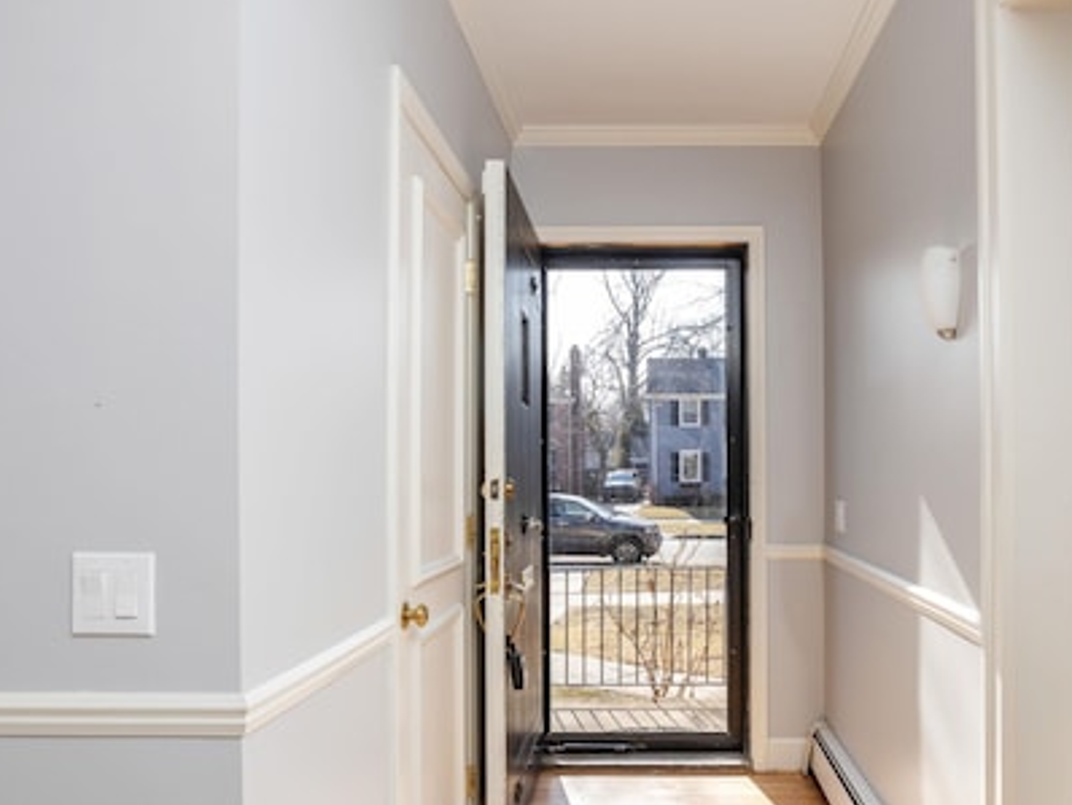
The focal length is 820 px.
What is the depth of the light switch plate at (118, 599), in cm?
114.6
